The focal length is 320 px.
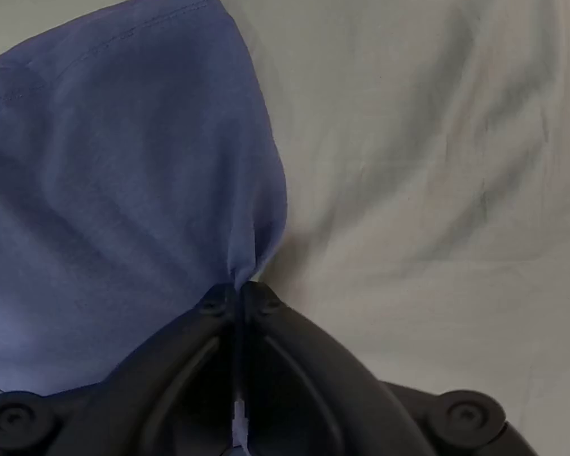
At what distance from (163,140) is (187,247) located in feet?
0.146

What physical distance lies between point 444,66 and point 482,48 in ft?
0.113

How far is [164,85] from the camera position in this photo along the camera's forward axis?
118mm

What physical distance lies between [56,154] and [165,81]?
61 mm

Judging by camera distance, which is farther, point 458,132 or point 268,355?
point 458,132

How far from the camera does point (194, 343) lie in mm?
77

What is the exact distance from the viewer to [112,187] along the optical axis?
0.119 m

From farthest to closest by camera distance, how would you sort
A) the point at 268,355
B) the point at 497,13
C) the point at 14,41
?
1. the point at 497,13
2. the point at 14,41
3. the point at 268,355

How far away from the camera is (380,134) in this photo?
0.399 ft

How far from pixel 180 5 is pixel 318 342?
0.144 metres

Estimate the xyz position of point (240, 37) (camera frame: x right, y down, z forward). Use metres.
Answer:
(-0.017, -0.081, 0.119)

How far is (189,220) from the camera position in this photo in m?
0.122

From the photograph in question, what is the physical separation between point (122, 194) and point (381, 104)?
11.4cm

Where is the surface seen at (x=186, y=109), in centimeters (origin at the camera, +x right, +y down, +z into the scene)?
(-4.0, -4.8, 12.0)

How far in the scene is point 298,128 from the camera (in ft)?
0.386

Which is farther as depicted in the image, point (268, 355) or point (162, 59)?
point (162, 59)

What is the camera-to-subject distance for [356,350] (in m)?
0.114

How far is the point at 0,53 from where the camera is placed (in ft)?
0.342

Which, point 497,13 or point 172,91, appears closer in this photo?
point 172,91

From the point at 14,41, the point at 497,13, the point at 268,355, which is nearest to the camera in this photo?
the point at 268,355

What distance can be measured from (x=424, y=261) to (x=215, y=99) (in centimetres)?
10.5

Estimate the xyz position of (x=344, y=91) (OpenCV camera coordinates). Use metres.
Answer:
(0.026, -0.054, 0.121)

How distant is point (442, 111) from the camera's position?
126 millimetres
